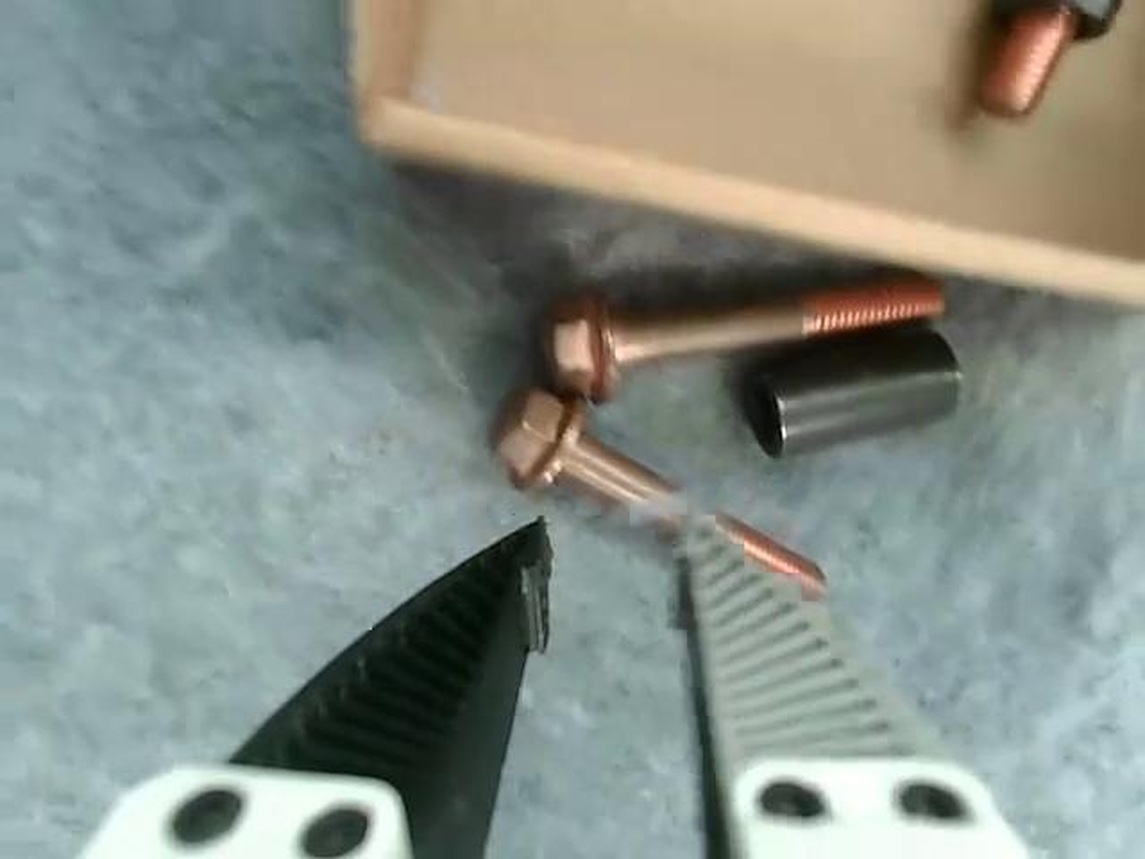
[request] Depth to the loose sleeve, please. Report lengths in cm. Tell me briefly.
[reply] Around 15.0 centimetres.
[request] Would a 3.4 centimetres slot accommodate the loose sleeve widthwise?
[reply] yes
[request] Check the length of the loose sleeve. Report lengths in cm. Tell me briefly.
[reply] 4.1 centimetres.
